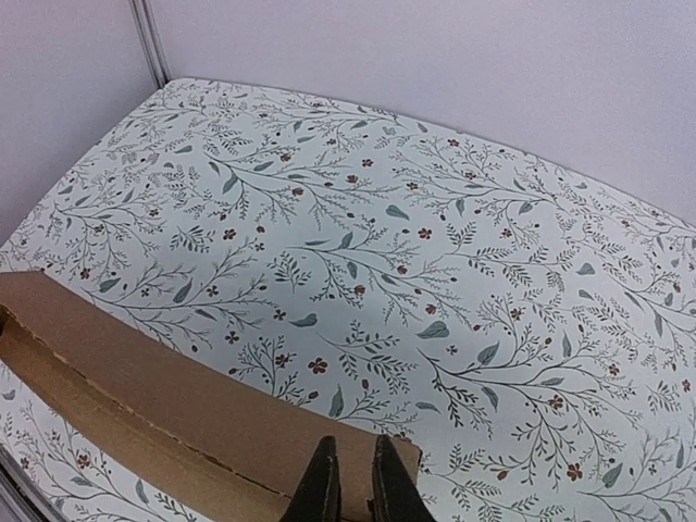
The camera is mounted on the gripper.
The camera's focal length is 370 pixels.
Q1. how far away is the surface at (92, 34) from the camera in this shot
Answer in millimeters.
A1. 496

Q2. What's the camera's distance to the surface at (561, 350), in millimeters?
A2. 348

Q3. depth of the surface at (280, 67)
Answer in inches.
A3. 23.6

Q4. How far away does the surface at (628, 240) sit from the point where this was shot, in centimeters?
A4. 43.6

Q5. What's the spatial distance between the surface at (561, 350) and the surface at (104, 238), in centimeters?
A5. 58.7

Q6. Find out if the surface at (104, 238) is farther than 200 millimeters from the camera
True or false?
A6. True.

